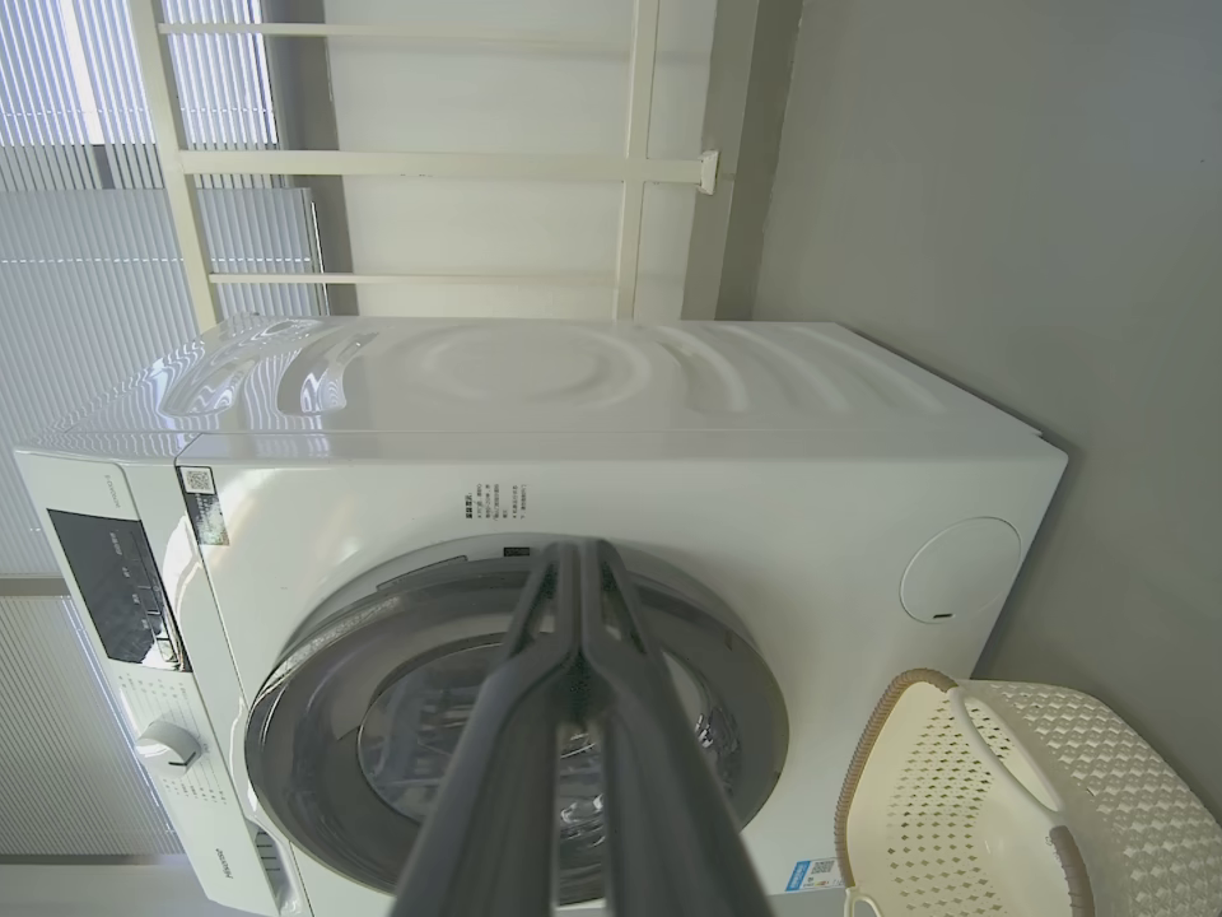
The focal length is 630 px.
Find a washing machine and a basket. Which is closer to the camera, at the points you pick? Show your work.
Washing machine: at (308, 494), depth: about 42.7 cm
Basket: at (987, 845), depth: about 55.3 cm
Depths: 42.7 < 55.3
Closer to the camera: washing machine
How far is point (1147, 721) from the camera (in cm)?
41.2
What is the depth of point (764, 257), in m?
1.02
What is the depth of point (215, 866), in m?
0.63
